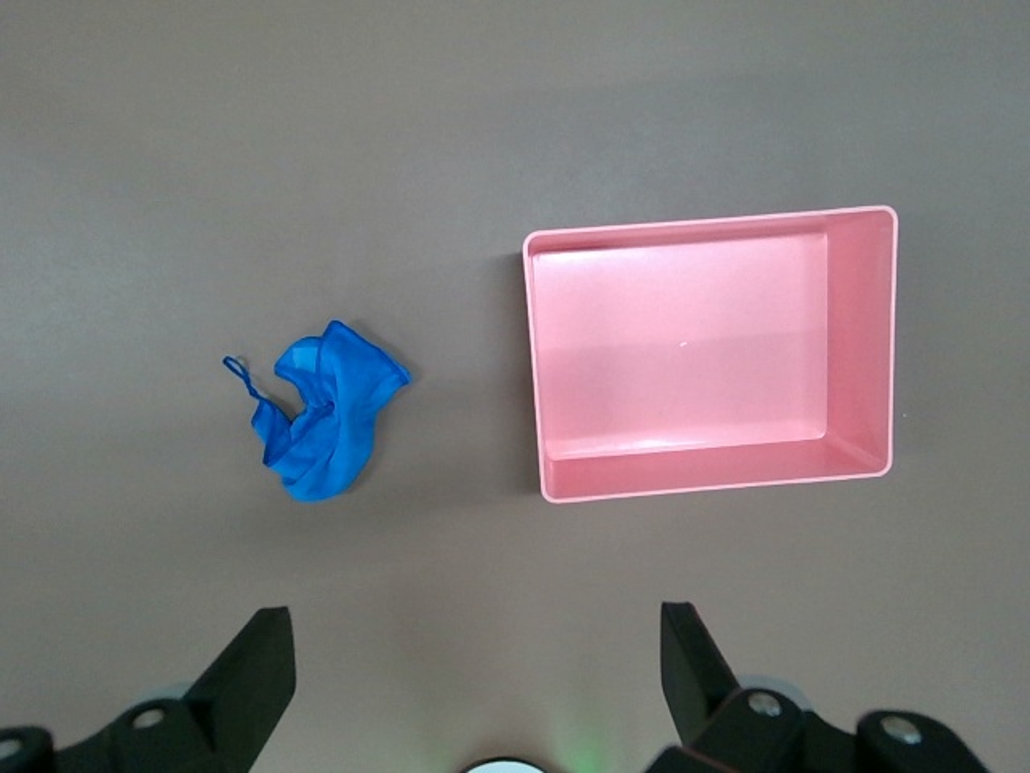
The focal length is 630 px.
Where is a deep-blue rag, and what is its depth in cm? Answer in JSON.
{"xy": [345, 377], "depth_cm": 60.5}
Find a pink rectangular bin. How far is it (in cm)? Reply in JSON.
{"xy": [713, 353], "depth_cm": 63.9}
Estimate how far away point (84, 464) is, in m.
0.660
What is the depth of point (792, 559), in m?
0.679
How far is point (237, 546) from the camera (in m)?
0.678
